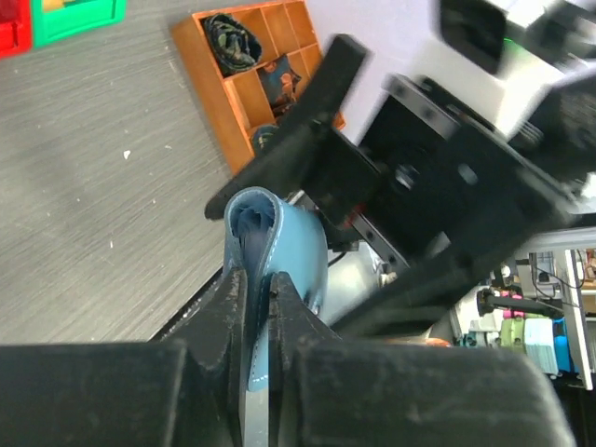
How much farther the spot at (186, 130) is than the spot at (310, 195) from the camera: 26.6 centimeters.
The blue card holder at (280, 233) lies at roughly 14.0 centimeters from the camera.
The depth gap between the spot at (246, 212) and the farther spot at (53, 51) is 23.9 centimeters.
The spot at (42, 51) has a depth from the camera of 37.4 centimeters.
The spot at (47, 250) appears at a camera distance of 35.6 centimeters.
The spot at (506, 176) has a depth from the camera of 18.2 centimeters.
